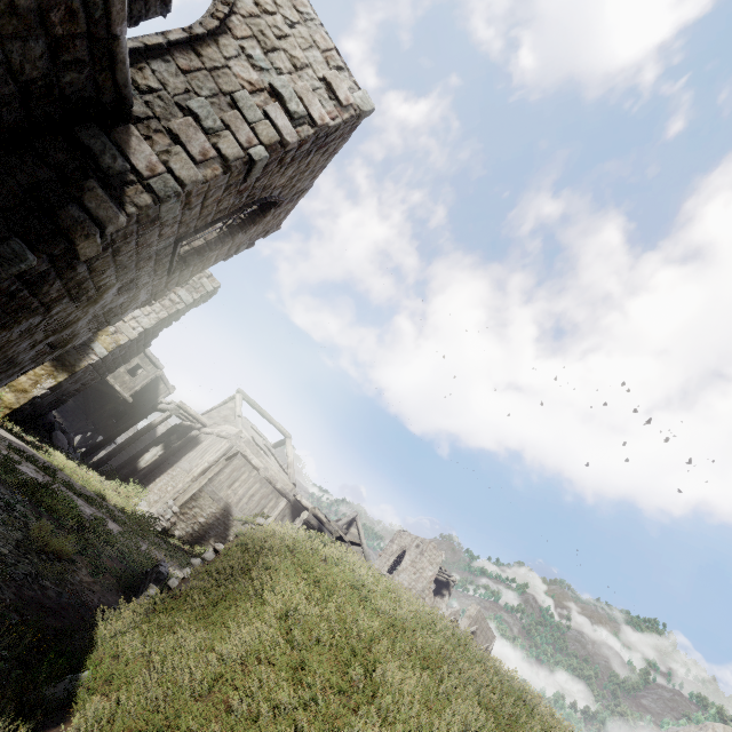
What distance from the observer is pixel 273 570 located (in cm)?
543

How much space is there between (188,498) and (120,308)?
1032 centimetres

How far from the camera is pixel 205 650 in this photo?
13.4 ft

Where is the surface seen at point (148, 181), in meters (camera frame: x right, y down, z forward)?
(-3.14, -2.66, 5.28)

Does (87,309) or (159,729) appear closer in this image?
(159,729)

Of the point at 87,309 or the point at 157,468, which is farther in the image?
the point at 157,468

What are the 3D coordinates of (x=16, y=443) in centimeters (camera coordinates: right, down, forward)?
(-1138, 251, 1192)

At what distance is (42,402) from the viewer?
51.2 feet

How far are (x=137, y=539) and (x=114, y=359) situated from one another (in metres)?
9.42

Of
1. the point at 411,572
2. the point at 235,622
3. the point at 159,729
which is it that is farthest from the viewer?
the point at 411,572

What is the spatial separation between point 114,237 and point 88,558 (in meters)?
7.59

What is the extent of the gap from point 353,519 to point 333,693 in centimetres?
2832

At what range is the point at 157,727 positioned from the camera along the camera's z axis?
3.08 m

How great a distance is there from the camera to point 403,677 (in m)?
3.53

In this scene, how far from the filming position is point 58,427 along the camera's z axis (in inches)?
703

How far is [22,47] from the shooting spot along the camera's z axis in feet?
12.0

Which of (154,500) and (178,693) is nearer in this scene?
(178,693)

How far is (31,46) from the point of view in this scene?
3711 millimetres

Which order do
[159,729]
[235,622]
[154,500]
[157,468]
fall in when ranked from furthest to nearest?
1. [157,468]
2. [154,500]
3. [235,622]
4. [159,729]

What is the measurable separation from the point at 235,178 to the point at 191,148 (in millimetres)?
869

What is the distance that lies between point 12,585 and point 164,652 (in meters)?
3.89

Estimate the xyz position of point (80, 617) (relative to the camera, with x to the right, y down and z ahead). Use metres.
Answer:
(-5.02, 4.41, 6.43)

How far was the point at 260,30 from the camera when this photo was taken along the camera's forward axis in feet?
21.5
